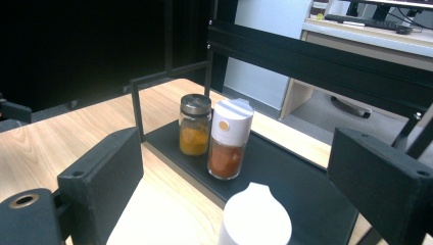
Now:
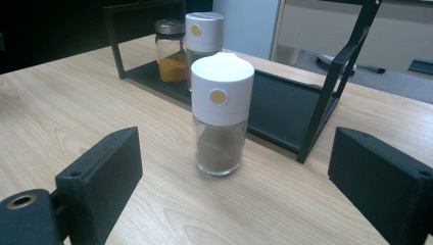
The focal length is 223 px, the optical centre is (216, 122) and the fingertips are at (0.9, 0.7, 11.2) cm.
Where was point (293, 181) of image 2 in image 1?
out of view
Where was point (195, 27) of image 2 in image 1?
[224, 123]
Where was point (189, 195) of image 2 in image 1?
out of view
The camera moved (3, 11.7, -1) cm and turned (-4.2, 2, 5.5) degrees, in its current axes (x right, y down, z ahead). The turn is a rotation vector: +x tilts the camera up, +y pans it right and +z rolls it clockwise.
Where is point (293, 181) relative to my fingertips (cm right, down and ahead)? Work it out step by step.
Match in image 1: out of view, so can't triangulate
Depth by eye ≈ 27.1 cm
Right of the camera = (x − centre x) × depth / focal length = (293 − 216) × 27.1 / 223 = 9.4 cm
Down from the camera = (y − centre y) × depth / focal length = (181 − 122) × 27.1 / 223 = 7.2 cm
Offset = (right, down, depth) − fingertips = (9.4, 7.2, 27.1) − (0.9, 0.7, 11.2) = (8.5, 6.5, 15.9) cm
Between the fingers? no
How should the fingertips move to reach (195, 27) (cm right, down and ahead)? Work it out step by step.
Match in image 1: (224, 123)
Lens distortion: small
Corrected for the turn = (224, 123) rotated by (4.2, -2, -5.5) degrees = (216, 106)
Shift in y = 106 − 27 = 79 px
Pixels from centre = 106 − 122 = -16 px
Depth = (focal length × move down − pixels from centre × move ahead) / shift = (223 × 11.7 − (-16) × (-1)) / 79 = (2609.1 − 16) / 79 = 2593.1 / 79 = 32.8 cm
Right of the camera = (x − centre x) × depth / focal length = (195 − 216) × 32.8 / 223 = -3.1 cm
Down from the camera = (y − centre y) × depth / focal length = (27 − 122) × 32.8 / 223 = -14.0 cm
Offset = (right, down, depth) − fingertips = (-3.1, -14.0, 32.8) − (0.9, 0.7, 11.2) = (-4.0, -14.7, 21.6) cm
Between the fingers? no
